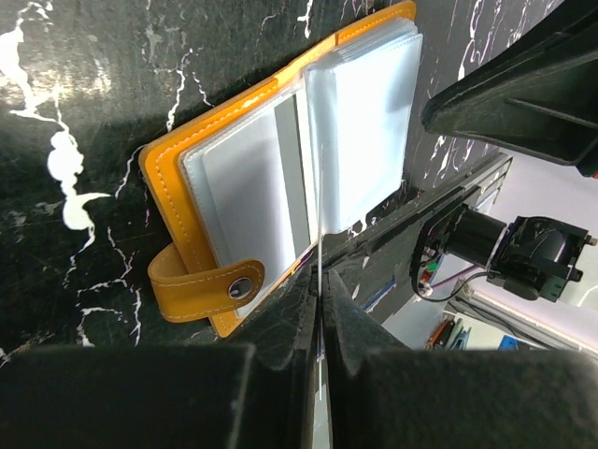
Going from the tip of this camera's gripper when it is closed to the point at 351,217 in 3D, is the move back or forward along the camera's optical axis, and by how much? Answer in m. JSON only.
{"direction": "forward", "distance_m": 0.073}

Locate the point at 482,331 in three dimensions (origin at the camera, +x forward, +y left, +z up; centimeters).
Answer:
(85.1, -40.1, -23.3)

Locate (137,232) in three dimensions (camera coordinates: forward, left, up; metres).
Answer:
(0.134, 0.052, -0.003)

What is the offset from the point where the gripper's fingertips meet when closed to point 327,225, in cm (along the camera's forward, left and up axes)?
(6.8, -0.8, 1.8)

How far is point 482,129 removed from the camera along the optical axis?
0.632ft

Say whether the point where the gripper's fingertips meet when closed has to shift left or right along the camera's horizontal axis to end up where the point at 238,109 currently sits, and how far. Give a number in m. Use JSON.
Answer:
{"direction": "left", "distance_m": 0.028}

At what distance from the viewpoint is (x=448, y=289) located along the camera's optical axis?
62.5 centimetres

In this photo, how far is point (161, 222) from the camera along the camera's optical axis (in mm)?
141

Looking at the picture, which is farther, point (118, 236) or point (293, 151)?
point (293, 151)

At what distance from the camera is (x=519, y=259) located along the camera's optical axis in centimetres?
41.9

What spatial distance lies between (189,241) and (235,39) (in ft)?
0.23

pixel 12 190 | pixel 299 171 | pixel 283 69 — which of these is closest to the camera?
pixel 12 190

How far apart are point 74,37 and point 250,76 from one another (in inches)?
2.37

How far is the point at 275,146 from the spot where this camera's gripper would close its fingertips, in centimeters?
5.2

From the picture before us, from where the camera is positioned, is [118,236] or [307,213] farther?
[307,213]

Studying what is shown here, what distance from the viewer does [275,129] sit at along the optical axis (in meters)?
0.15

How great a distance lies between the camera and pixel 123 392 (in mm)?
32

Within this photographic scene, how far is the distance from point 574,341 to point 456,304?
0.702 ft

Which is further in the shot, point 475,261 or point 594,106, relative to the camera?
point 475,261

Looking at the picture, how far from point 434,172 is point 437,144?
0.116ft

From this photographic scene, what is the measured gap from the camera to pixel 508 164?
0.68 meters

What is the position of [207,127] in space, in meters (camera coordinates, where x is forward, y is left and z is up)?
(0.132, 0.029, 0.031)

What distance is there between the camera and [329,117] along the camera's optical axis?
0.17 m

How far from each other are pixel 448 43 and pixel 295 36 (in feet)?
0.56

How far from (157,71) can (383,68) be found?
0.347 ft

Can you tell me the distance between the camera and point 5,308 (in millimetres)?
111

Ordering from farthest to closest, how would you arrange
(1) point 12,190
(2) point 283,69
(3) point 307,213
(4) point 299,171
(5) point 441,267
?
(5) point 441,267
(3) point 307,213
(4) point 299,171
(2) point 283,69
(1) point 12,190
